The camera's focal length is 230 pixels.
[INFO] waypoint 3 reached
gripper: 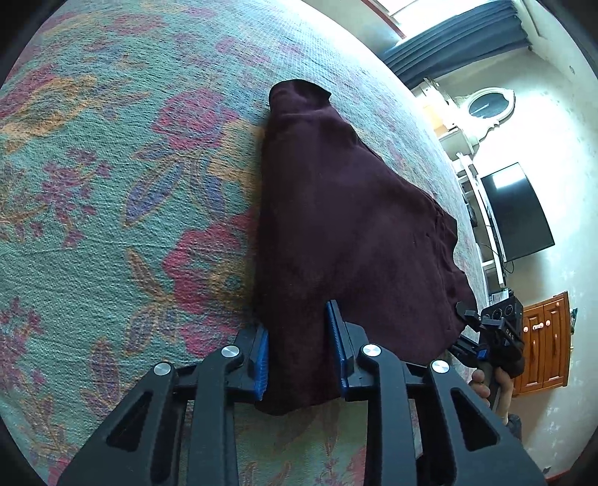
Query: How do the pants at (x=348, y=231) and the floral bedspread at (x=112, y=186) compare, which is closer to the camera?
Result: The floral bedspread.
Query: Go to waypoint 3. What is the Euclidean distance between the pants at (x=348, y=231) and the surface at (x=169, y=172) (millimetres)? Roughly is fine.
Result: 114 mm.
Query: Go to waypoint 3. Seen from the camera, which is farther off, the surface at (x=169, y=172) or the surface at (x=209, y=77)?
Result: The surface at (x=209, y=77).
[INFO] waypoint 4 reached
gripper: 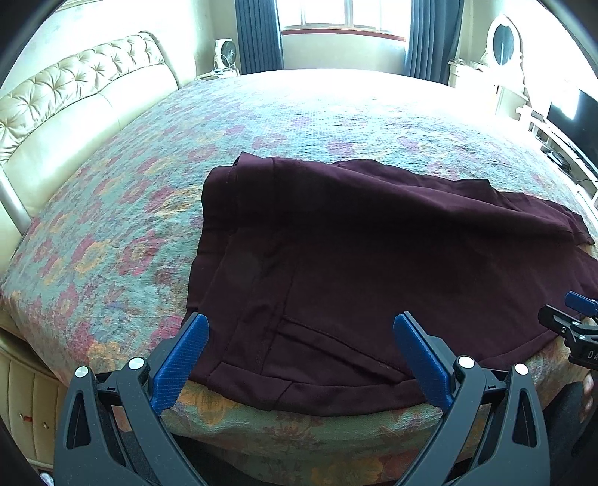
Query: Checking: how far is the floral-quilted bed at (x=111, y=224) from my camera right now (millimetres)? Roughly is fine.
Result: 277 mm.
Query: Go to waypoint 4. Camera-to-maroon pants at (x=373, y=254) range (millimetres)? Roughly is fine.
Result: 207 mm.
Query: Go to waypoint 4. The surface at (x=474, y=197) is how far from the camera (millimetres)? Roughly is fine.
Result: 265 mm.
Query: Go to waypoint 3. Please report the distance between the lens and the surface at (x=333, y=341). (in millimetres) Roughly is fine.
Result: 92 mm.
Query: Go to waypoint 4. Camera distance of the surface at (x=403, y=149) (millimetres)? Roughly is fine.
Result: 360 mm.
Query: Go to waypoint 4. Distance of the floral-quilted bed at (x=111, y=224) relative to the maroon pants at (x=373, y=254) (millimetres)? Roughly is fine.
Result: 386 mm.
